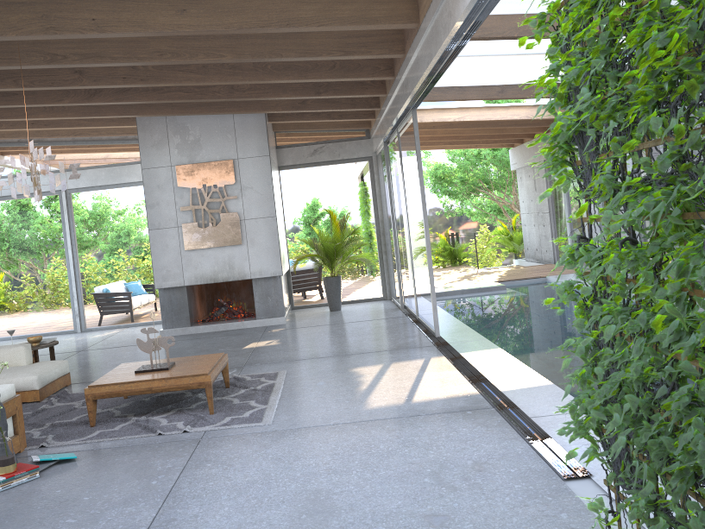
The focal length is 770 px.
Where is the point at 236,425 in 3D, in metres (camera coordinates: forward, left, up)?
(5.82, 0.89, -1.23)

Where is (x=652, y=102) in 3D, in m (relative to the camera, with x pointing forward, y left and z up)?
(2.27, -0.88, 0.48)

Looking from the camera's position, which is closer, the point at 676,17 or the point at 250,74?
the point at 676,17

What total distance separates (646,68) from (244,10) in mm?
5017

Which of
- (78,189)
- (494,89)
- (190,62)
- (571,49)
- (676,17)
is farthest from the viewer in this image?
(78,189)

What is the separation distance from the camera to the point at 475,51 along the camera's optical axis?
9.76m

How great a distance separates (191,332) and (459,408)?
23.6 feet

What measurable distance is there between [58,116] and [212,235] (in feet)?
9.56

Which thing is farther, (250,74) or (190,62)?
(250,74)

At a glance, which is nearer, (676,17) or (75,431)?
(676,17)

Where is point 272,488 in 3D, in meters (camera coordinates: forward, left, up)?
(4.35, 0.46, -1.26)

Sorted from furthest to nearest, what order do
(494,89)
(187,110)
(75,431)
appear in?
1. (494,89)
2. (187,110)
3. (75,431)

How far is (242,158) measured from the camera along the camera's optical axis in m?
12.0

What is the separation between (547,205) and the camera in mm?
18330

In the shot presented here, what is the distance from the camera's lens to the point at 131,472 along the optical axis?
16.1 feet

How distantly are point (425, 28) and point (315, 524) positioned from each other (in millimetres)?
4282

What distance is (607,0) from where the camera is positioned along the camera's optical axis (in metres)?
2.42

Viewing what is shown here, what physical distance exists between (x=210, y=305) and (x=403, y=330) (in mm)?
5214

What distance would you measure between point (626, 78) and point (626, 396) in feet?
3.34

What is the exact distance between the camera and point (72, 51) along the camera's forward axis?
7.78 meters

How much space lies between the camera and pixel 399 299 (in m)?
12.7

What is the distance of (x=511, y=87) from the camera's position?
507 inches

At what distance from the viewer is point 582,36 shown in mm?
2451
